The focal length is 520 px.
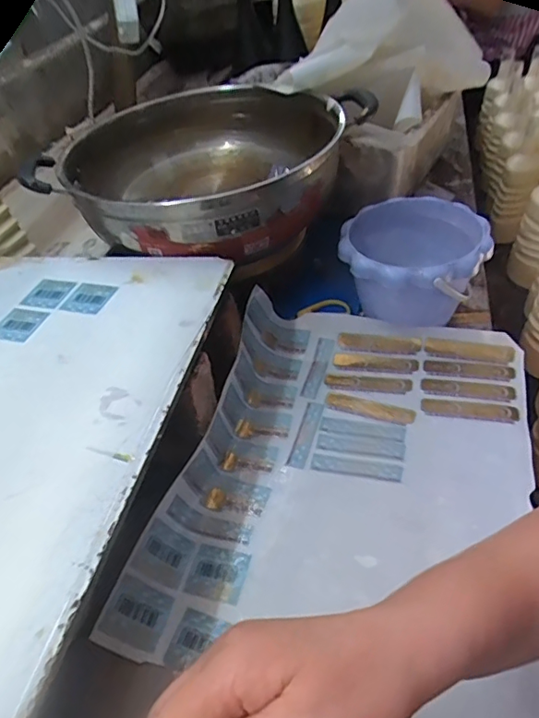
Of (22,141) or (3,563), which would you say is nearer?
(3,563)

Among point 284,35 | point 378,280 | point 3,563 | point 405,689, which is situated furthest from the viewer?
point 284,35

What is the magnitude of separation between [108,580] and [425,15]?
27.14 inches

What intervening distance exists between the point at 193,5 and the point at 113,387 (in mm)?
1235

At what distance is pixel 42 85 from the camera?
3.730 feet

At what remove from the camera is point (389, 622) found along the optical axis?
230 mm

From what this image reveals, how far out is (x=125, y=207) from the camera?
1.678ft

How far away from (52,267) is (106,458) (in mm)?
291

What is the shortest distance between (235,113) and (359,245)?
10.43 inches

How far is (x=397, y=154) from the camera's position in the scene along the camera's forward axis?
66.8 cm

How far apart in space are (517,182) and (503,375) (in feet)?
2.48

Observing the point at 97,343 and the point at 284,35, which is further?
the point at 284,35

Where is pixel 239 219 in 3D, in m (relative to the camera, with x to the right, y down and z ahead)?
(-0.029, -0.137, 0.510)

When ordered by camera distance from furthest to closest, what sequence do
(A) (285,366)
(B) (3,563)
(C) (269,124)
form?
(C) (269,124), (A) (285,366), (B) (3,563)

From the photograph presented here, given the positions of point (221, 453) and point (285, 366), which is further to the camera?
point (285, 366)

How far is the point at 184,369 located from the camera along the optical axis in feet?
1.39

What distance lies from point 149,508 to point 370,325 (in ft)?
1.02

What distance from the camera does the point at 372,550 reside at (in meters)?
0.43

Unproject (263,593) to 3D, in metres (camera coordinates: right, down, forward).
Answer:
(-0.005, 0.189, 0.418)

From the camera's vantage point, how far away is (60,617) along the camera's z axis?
0.30 m

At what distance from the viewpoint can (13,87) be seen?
106.2cm

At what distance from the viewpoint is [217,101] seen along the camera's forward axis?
0.69 metres

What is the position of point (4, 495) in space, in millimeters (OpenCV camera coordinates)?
(-189, 97, 370)
